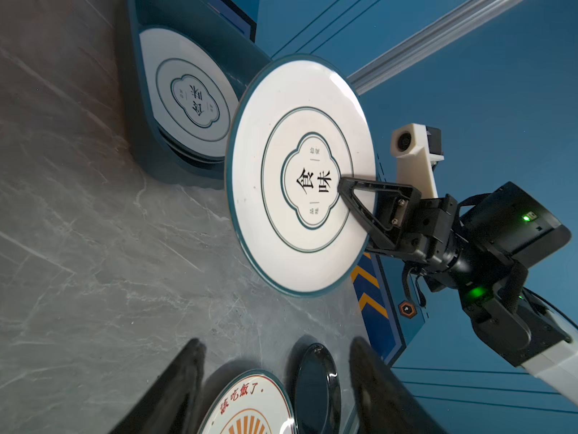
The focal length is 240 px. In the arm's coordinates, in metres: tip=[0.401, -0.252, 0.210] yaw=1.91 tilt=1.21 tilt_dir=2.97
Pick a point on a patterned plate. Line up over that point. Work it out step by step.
Patterned plate: pixel (301, 142)
Where the gripper would land: (85, 355)
Offset right in the picture ≈ 0.050 m
Offset up in the picture ≈ 0.144 m
Picture right, in the arm's axes = (cos(yaw), sin(yaw)) = (cos(1.91), sin(1.91)) = (-0.333, 0.943)
Picture up, in the arm's axes = (-sin(yaw), cos(yaw)) = (-0.943, -0.333)
Move = offset right * picture right + offset up * picture up = 0.050 * (-0.333, 0.943) + 0.144 * (-0.943, -0.333) = (-0.152, -0.001) m
New position = tip + move = (0.401, -0.252) + (-0.152, -0.001) = (0.249, -0.253) m
Length of the move = sqrt((-0.152)^2 + (-0.001)^2) = 0.152 m
Already lined up (within 0.02 m)? 0.152 >= 0.02, so no
